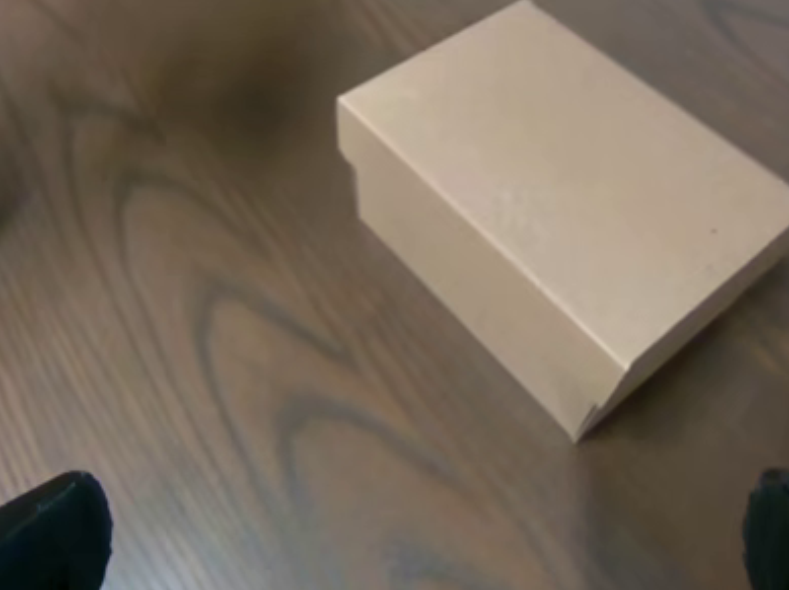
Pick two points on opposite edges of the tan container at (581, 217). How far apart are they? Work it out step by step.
Actual size ≈ 15.6 cm
Opposite edges: (438, 295), (650, 89)
Size in the image = sqrt((650 - 438)^2 + (295 - 89)^2) = 296 px
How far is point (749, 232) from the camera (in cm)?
28.9
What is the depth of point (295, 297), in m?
0.39
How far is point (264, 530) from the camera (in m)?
0.32
